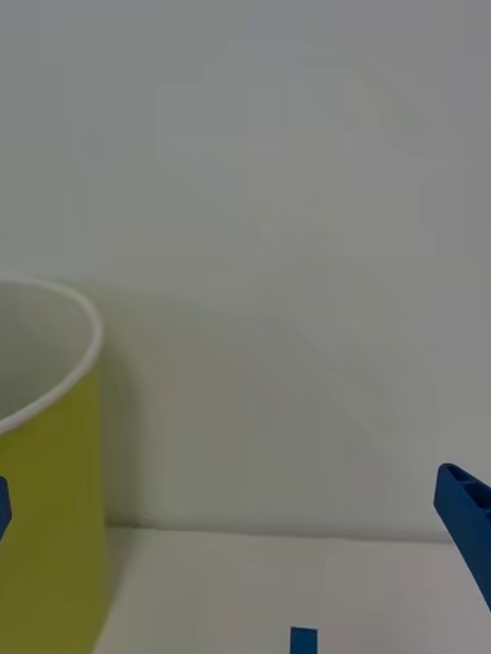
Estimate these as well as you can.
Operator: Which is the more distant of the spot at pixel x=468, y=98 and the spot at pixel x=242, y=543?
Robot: The spot at pixel x=242, y=543 is deeper.
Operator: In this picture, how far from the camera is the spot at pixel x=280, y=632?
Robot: Around 413 millimetres.
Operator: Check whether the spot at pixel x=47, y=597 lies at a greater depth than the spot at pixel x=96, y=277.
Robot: No.
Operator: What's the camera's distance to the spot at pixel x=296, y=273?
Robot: About 385 millimetres from the camera.
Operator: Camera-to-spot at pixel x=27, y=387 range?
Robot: About 427 millimetres from the camera.
